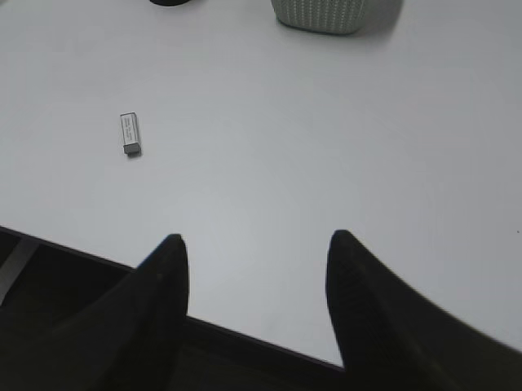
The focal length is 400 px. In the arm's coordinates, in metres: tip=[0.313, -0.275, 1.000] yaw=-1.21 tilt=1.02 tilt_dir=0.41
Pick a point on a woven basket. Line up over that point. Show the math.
Woven basket: pixel (320, 13)
Where the gripper would land: (277, 377)
Offset right in the picture ≈ 0.068 m
Offset up in the picture ≈ 0.400 m
Picture right, in the arm's axes = (cos(yaw), sin(yaw)) = (cos(-1.21), sin(-1.21)) = (0.353, -0.936)
Picture up, in the arm's axes = (-sin(yaw), cos(yaw)) = (0.936, 0.353)
Move = offset right × picture right + offset up × picture up = 0.068 × (0.353, -0.936) + 0.400 × (0.936, 0.353) = (0.398, 0.078) m
New position = tip + move = (0.313, -0.275) + (0.398, 0.078) = (0.711, -0.197) m
Distance to move = √(0.398² + 0.078²) = 0.406 m
Lined up to begin with (within 0.02 m)? 0.406 ≥ 0.02, so no
